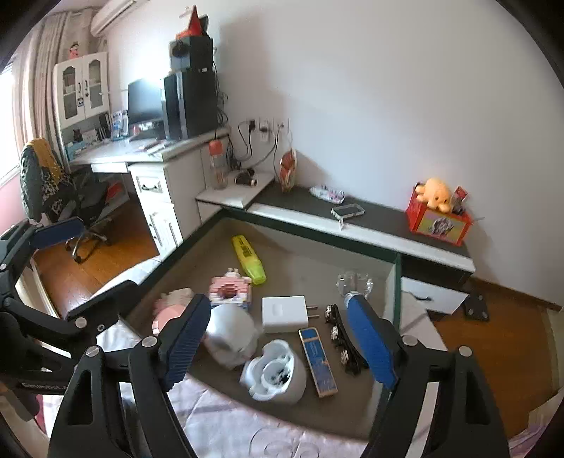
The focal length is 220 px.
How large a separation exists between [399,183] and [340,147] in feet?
1.217

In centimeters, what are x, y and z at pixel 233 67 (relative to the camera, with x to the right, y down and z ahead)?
(-24.5, -97.4, 90.8)

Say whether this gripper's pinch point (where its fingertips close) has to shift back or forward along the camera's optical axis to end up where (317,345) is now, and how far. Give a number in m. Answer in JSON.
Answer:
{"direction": "forward", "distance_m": 0.077}

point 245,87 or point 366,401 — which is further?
point 245,87

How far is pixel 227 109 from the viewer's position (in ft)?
3.559

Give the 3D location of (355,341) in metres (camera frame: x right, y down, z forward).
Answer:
(0.090, 0.114, 0.219)

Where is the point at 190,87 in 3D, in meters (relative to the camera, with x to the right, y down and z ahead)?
(-0.417, -0.742, 0.794)

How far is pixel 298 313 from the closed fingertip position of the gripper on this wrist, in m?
0.109

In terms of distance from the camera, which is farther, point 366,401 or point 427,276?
point 427,276

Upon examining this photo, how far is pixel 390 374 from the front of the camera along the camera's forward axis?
0.061 m

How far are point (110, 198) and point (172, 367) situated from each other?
2375 mm

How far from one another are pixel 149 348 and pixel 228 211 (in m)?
0.287

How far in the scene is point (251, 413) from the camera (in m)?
0.162

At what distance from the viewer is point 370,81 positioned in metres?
0.752

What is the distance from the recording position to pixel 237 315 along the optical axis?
181 millimetres

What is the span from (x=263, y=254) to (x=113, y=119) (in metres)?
2.165

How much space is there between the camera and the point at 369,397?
0.165 m

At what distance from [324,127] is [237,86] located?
0.546 m

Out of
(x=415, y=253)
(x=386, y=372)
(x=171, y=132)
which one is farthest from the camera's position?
(x=171, y=132)

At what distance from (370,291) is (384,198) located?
992mm

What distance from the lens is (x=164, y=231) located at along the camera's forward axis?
1.091 meters

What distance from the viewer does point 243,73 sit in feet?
3.023

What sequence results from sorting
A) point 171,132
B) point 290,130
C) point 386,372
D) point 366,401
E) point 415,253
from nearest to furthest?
1. point 386,372
2. point 366,401
3. point 415,253
4. point 171,132
5. point 290,130

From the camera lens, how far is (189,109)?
852mm

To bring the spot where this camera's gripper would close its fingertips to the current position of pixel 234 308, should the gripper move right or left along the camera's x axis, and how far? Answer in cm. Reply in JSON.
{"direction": "left", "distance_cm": 3.9}

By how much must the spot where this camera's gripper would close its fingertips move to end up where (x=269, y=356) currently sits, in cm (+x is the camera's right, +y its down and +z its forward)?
(-0.8, 6.6, 4.5)

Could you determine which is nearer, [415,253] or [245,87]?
[415,253]
